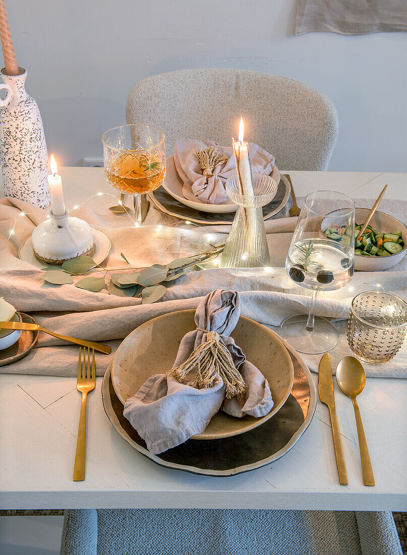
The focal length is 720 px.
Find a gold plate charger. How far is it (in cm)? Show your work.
Pixel: (233, 447)
Edges: (129, 443), (311, 420)
Apparent size = sqrt((311 - 129)**2 + (443 - 420)**2) = 183 px
Physical size ~ 22.0 cm
Depth = focal length * physical size / apparent size = 720 * 22.0 / 183 = 86.6 cm
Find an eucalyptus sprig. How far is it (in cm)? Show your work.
Pixel: (127, 279)
Edges: (44, 279), (222, 250)
Apparent size = sqrt((222 - 44)**2 + (279 - 250)**2) = 180 px
Physical size ~ 27.4 cm
Depth = focal length * physical size / apparent size = 720 * 27.4 / 180 = 109.6 cm
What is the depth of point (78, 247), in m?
1.160
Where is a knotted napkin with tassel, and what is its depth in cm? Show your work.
Pixel: (200, 380)
Edges: (148, 448), (239, 297)
Apparent size = sqrt((239 - 148)**2 + (448 - 297)**2) = 176 px
Physical size ~ 21.7 cm
Depth = focal length * physical size / apparent size = 720 * 21.7 / 176 = 88.8 cm
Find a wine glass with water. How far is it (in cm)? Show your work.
Pixel: (320, 264)
Edges: (305, 351), (331, 190)
Apparent size = sqrt((331 - 305)**2 + (351 - 190)**2) = 163 px
Physical size ~ 22.6 cm
Depth = focal length * physical size / apparent size = 720 * 22.6 / 163 = 99.8 cm
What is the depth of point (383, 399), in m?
0.950
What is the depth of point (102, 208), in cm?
135.7
